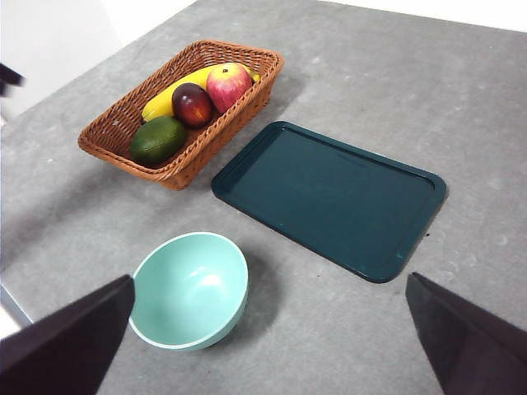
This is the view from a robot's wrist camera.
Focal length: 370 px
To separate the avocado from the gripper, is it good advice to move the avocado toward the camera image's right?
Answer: no
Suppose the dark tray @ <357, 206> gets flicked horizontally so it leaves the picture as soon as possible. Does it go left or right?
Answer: right
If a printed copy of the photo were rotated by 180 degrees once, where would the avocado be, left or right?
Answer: right
